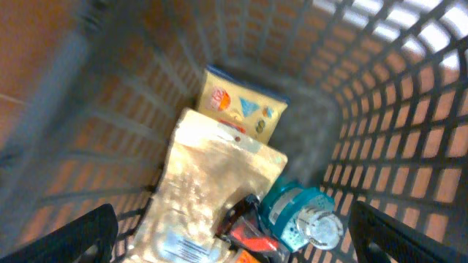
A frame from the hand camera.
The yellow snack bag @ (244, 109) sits 277 millimetres from the gripper's fingertips.
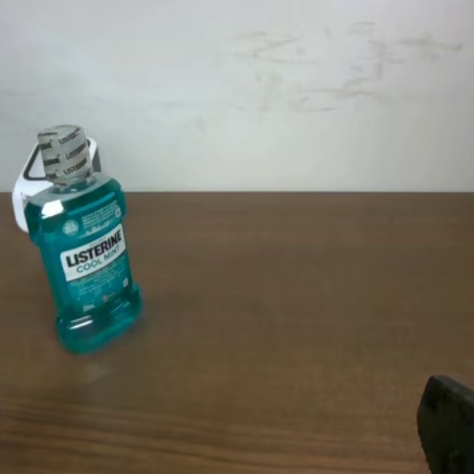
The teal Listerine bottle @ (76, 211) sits 244 millimetres from the gripper's fingertips.
